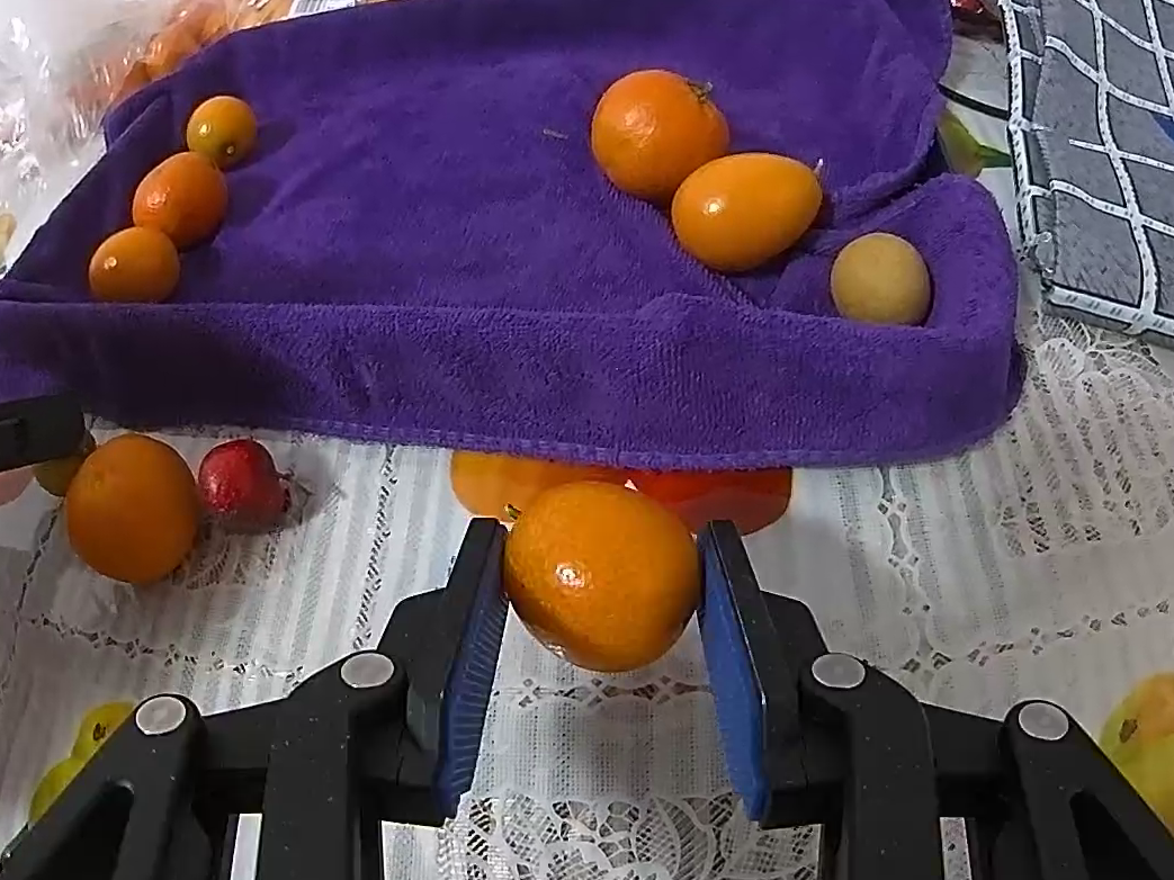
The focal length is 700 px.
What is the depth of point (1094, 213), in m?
0.17
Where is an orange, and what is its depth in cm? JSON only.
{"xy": [603, 574], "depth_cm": 10.2}
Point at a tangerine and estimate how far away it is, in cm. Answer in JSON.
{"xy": [128, 503], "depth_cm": 14.0}
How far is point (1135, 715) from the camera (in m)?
0.10
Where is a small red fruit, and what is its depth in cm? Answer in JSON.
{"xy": [241, 483], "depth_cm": 15.1}
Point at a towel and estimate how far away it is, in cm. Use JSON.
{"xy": [422, 265], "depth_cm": 21.2}
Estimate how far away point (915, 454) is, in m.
0.15
